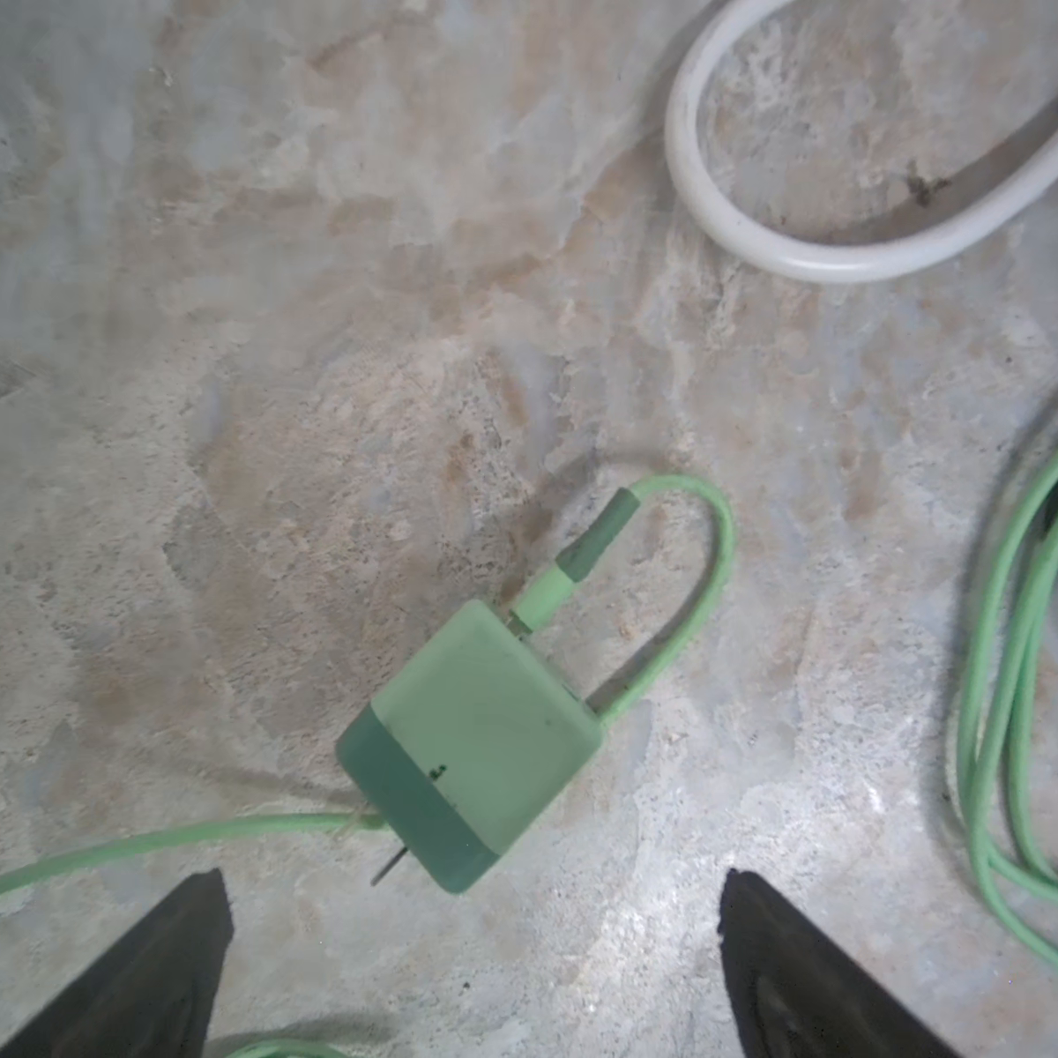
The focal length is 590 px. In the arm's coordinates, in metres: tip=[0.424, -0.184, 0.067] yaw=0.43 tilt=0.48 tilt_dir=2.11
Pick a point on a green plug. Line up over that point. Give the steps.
Green plug: at (472, 746)
Where the gripper would land: (475, 825)
Error right in the picture: about -0.001 m
Error up in the picture: about 0.015 m
Picture right, in the arm's axes = (cos(yaw), sin(yaw)) = (cos(0.43), sin(0.43)) = (0.909, 0.417)
Picture up, in the arm's axes = (-sin(yaw), cos(yaw)) = (-0.417, 0.909)
Move = error right * picture right + error up * picture up = -0.001 * (0.909, 0.417) + 0.015 * (-0.417, 0.909) = (-0.007, 0.013) m
Goal = tip + move = (0.424, -0.184) + (-0.007, 0.013) = (0.417, -0.171) m
Distance to move = sqrt((-0.007)^2 + 0.013^2) = 0.015 m
Already lined up (within 0.02 m)? 0.015 < 0.02, so yes
